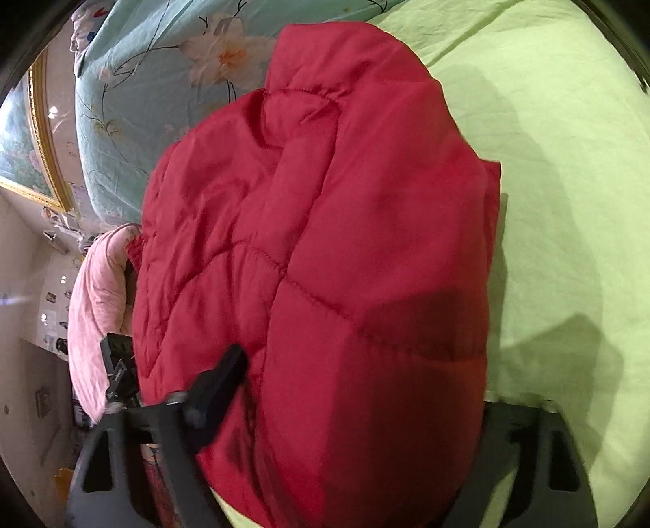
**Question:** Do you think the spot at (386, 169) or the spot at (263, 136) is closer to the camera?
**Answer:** the spot at (386, 169)

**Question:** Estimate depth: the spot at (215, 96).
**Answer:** roughly 0.217 meters

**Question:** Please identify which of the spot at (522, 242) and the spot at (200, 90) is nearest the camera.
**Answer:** the spot at (522, 242)

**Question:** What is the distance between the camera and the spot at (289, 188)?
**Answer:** roughly 0.091 meters

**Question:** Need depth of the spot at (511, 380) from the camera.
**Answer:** roughly 0.070 meters

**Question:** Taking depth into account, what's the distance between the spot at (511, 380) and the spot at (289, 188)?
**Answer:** roughly 0.114 meters

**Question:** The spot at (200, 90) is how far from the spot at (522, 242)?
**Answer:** roughly 0.331 meters

